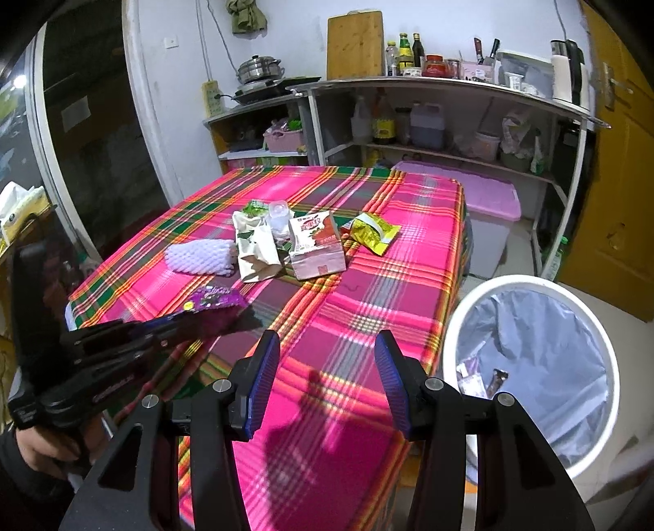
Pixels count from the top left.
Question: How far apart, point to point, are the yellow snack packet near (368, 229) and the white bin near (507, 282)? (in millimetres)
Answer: About 180 mm.

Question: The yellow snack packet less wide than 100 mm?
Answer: Yes.

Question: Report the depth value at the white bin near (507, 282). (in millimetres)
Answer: About 240 mm.

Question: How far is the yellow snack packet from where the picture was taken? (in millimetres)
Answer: About 268 mm.

